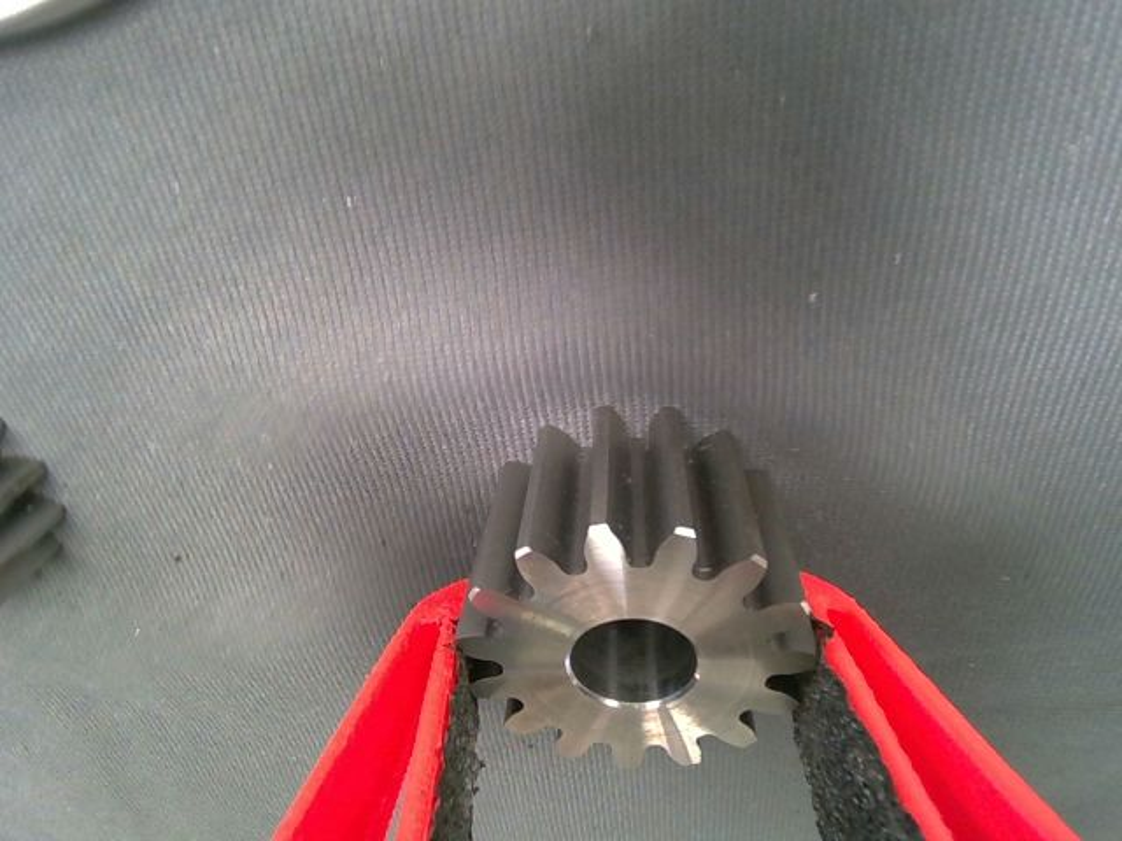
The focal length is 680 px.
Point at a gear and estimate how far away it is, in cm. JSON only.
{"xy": [628, 570], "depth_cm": 7.2}
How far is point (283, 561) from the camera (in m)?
0.11
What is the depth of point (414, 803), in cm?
6.1
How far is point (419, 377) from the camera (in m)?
0.09
